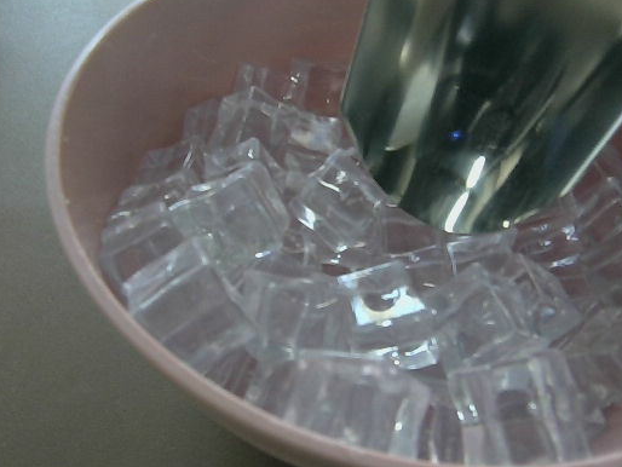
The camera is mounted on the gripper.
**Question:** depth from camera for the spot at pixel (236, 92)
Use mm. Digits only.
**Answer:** 232

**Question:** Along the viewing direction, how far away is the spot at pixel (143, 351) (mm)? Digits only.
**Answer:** 113

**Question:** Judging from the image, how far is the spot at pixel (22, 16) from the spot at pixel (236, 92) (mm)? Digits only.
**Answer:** 199

